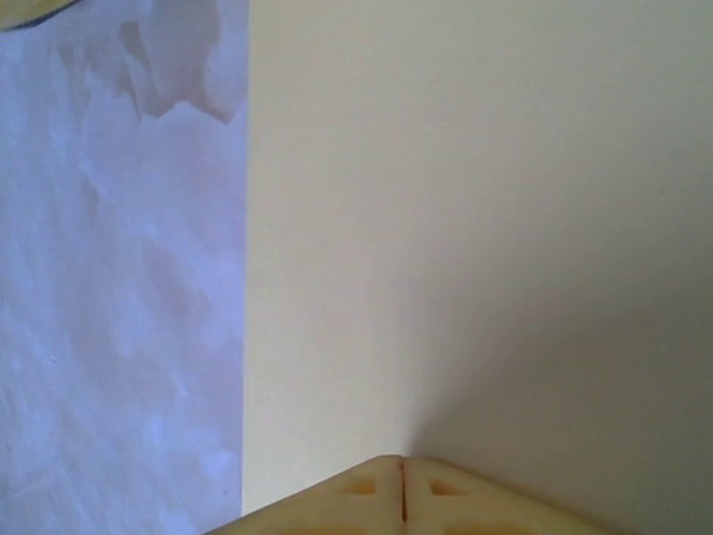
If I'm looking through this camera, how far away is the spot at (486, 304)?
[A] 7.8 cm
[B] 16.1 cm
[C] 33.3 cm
[A]
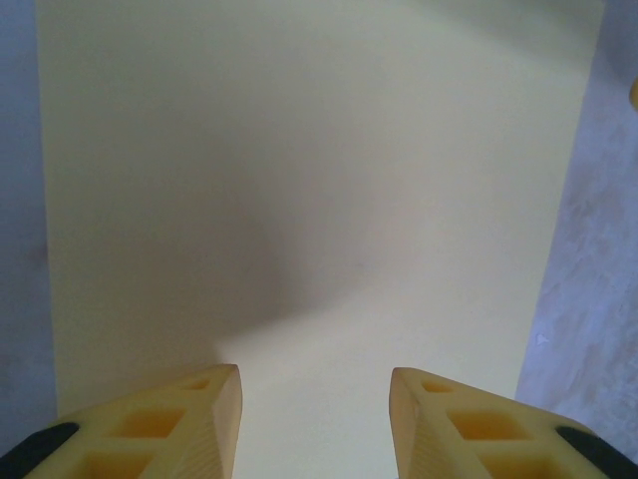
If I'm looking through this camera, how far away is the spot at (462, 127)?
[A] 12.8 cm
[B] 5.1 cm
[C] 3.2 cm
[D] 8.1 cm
[A]
